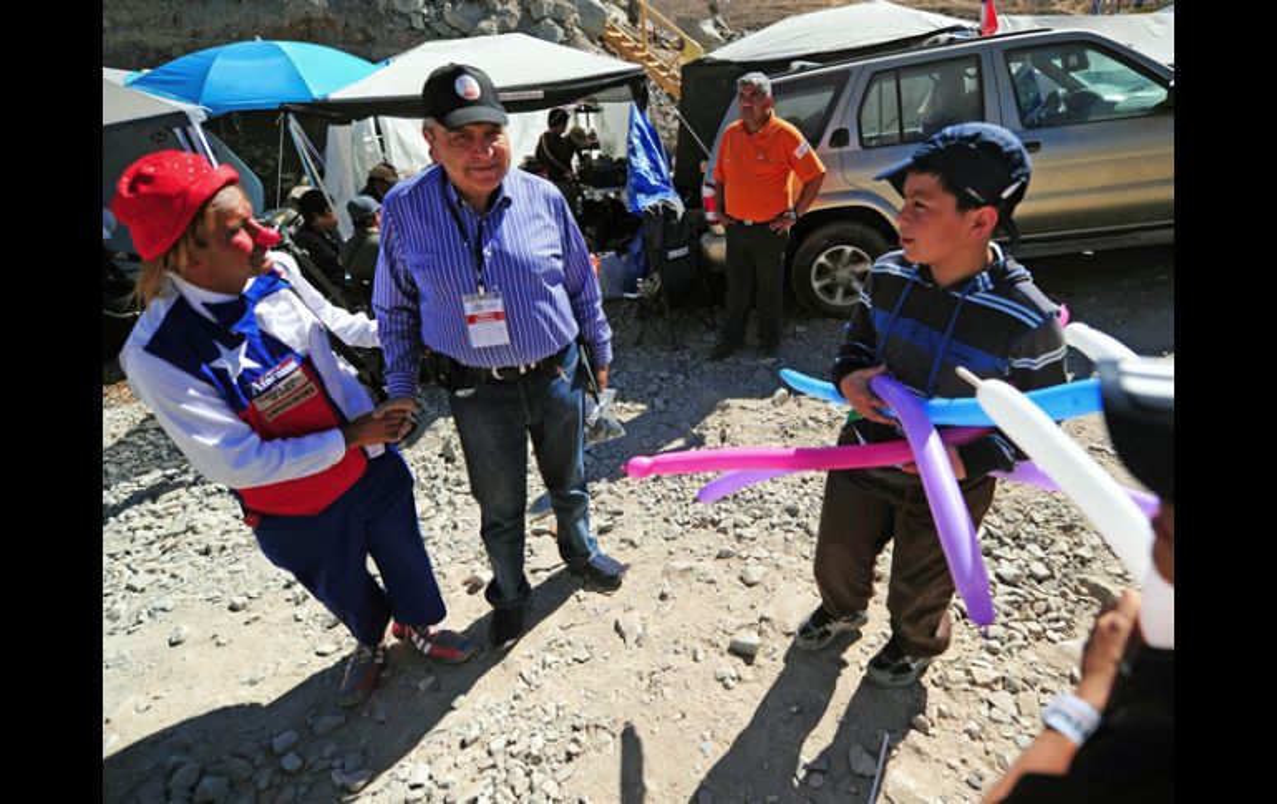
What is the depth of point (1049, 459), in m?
0.91
